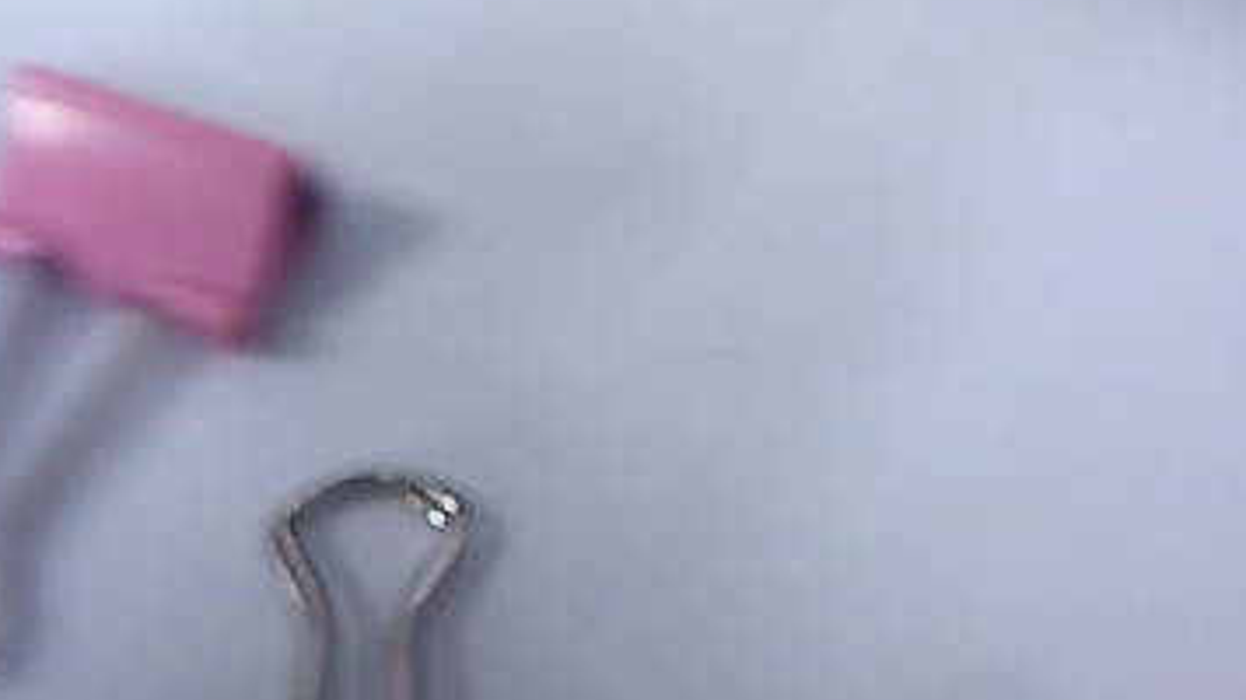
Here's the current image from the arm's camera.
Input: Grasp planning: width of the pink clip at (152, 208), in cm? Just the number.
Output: 1.6
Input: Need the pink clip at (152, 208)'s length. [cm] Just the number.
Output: 2.5
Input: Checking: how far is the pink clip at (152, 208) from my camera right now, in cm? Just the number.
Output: 12.7
